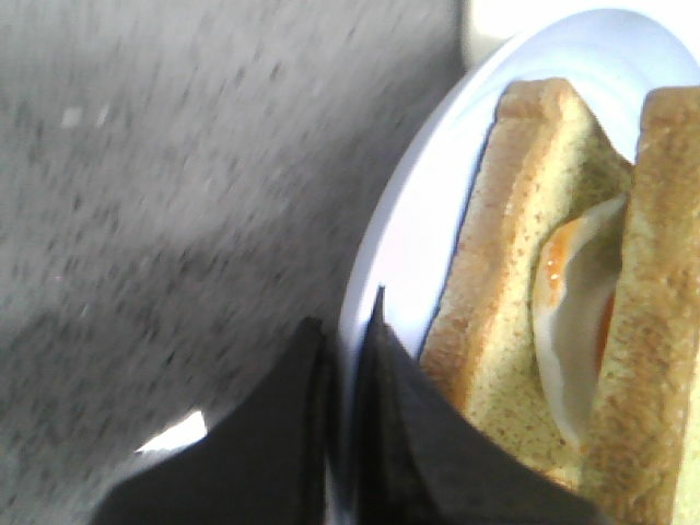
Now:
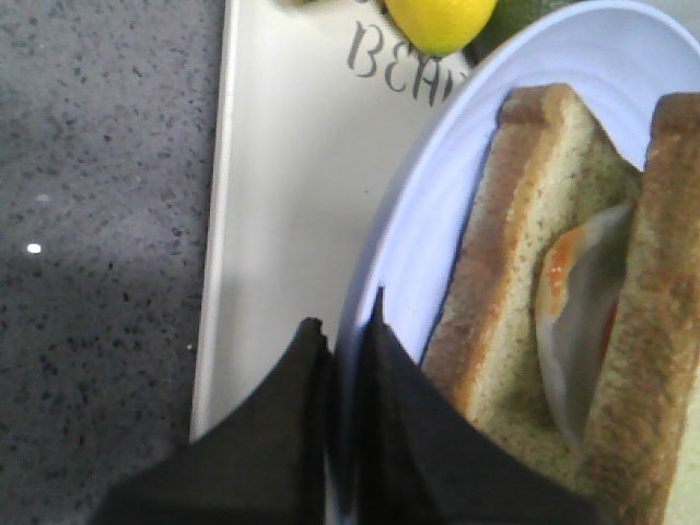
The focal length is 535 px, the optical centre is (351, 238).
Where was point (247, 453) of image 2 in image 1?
on the gripper
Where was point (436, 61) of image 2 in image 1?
out of view
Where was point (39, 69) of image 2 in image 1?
out of view
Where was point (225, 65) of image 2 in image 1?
out of view
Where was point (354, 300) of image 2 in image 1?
moved
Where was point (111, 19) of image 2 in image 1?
out of view
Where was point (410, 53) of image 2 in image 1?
out of view
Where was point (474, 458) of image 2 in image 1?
on the gripper
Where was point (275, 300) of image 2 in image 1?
out of view
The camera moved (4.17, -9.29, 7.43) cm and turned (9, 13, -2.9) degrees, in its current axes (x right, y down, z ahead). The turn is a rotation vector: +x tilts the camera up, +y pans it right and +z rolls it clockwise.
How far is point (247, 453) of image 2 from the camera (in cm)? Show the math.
Match in image 1: it moves with the camera, so can't triangulate
Depth by eye: about 6.8 cm
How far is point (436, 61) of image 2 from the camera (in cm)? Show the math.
Match in image 1: out of view, so can't triangulate
Depth by eye: about 28.4 cm
